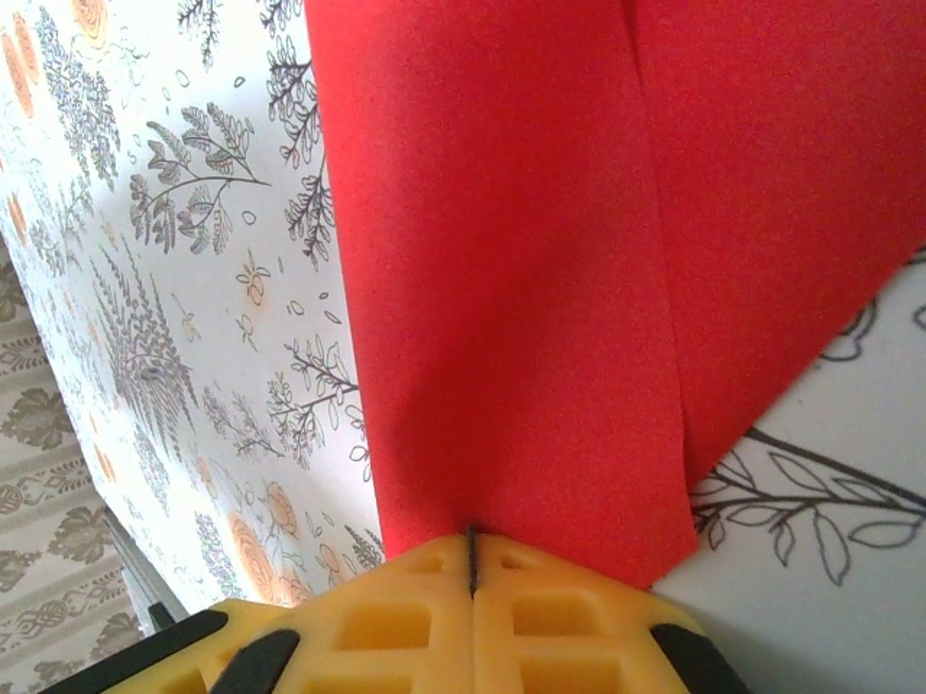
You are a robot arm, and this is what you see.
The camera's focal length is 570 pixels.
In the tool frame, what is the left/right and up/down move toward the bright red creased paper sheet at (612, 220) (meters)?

right by 0.014; up by 0.059

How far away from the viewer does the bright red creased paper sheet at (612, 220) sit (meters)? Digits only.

0.059

